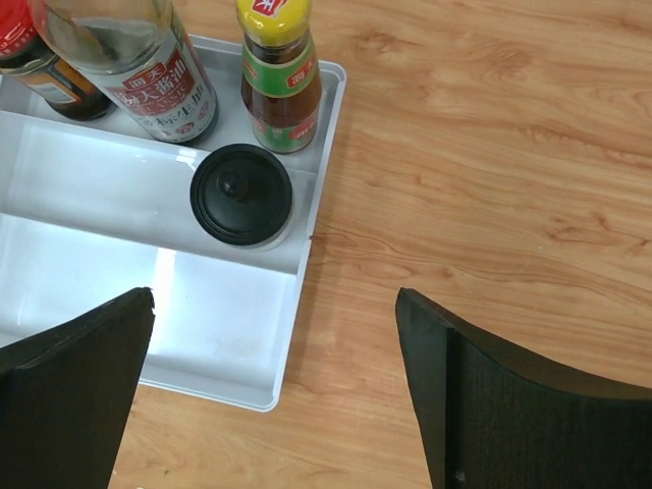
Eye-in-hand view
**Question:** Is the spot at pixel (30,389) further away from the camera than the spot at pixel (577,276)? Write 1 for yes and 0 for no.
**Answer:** 0

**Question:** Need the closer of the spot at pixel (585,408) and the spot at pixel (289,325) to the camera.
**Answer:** The spot at pixel (585,408) is the nearer one.

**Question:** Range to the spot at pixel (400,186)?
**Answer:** Close to 0.381 metres.

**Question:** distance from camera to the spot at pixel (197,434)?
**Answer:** Roughly 0.361 metres from the viewpoint.

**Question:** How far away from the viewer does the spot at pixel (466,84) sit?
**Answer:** Its depth is about 0.388 metres.

